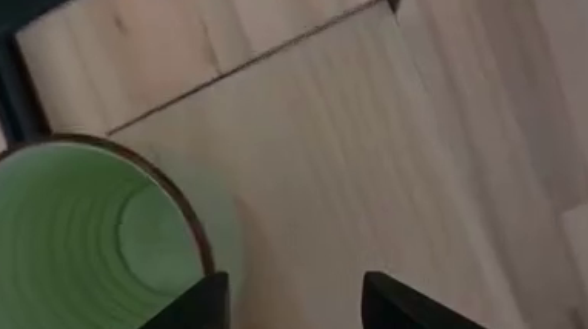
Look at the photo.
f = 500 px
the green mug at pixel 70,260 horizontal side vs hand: left
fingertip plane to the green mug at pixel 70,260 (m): 0.087
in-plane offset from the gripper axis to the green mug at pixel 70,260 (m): left 0.088 and down 0.033
